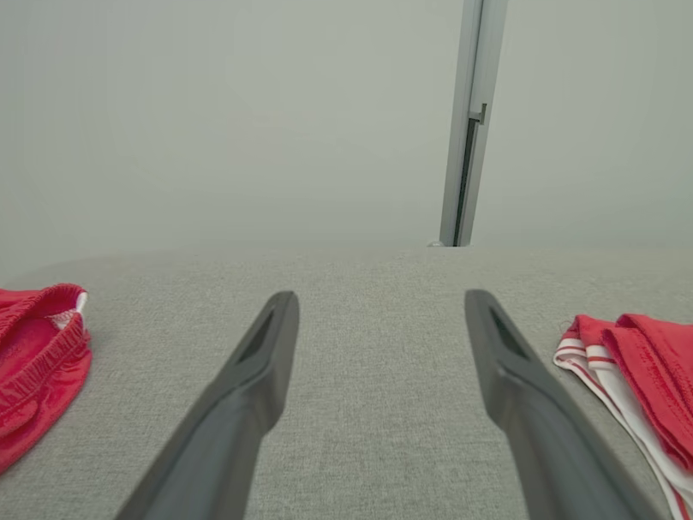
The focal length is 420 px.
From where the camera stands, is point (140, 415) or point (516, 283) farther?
point (516, 283)

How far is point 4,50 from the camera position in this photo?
2.251 feet

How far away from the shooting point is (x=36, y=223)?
814 millimetres

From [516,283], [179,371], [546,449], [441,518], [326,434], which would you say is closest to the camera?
[546,449]

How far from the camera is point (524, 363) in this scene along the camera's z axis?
0.255ft

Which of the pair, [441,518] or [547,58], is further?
[547,58]

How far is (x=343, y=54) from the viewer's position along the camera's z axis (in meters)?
0.678

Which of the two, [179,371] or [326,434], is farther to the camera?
[179,371]

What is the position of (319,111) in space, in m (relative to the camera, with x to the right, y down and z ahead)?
(-0.044, -0.251, 0.716)

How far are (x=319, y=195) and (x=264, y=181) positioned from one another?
3.94 inches

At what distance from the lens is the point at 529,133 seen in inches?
27.72

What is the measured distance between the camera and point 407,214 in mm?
793

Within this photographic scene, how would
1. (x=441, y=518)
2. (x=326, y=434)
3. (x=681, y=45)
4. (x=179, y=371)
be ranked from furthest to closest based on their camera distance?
1. (x=681, y=45)
2. (x=179, y=371)
3. (x=326, y=434)
4. (x=441, y=518)

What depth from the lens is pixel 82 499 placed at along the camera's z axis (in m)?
0.210

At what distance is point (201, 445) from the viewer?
0.064 metres

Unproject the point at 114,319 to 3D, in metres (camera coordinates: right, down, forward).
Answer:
(-0.186, 0.048, 0.351)

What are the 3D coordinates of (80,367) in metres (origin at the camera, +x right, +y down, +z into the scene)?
(-0.175, 0.071, 0.287)

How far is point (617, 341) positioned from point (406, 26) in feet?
1.948

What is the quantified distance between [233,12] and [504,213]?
1.853ft

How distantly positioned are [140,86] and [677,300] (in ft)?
2.621

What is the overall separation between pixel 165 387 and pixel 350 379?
118mm

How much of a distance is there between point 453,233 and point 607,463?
2.548 ft

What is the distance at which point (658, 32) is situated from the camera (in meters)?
0.621
